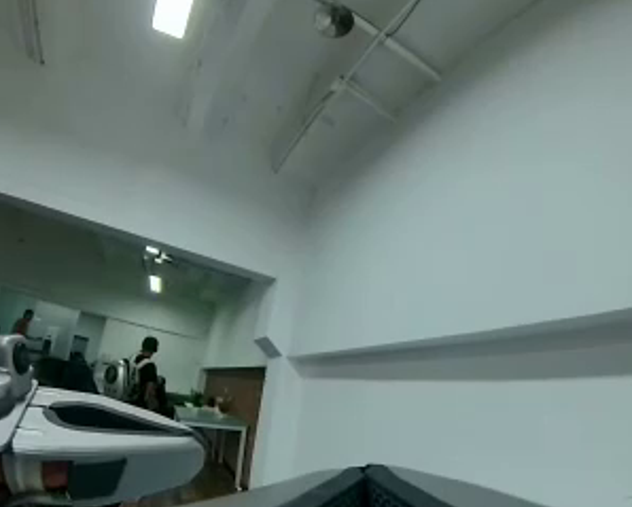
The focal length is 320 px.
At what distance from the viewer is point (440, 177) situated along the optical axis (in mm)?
1477

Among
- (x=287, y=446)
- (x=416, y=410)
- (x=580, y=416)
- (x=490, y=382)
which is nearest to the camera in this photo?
(x=580, y=416)

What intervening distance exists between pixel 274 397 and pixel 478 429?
6.002 feet

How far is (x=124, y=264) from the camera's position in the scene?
5347 millimetres

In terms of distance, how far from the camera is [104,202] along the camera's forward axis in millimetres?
2404

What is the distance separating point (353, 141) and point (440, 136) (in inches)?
41.80

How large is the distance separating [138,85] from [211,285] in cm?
372.1

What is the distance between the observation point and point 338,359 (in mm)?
2092

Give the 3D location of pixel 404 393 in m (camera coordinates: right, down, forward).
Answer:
(0.415, 0.673, 1.389)

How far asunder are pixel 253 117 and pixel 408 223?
192.2cm

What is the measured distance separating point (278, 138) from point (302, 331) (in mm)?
1796

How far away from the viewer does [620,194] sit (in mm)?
660

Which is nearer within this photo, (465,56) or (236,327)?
(465,56)

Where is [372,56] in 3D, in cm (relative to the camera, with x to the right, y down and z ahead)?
(30.0, -121.1, 182.4)

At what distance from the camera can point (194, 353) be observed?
527.6 cm

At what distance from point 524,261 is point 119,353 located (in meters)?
5.904

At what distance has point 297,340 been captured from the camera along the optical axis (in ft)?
7.934

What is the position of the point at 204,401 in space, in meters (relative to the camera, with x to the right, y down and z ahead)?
(-1.807, 2.240, 4.589)

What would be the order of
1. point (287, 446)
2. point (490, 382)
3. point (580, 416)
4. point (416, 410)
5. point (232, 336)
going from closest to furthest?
point (580, 416), point (490, 382), point (416, 410), point (287, 446), point (232, 336)

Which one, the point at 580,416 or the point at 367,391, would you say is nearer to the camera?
the point at 580,416

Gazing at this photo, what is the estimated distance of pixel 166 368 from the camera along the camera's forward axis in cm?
500.7

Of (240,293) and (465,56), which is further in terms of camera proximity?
(240,293)

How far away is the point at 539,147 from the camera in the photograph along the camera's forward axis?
985 millimetres
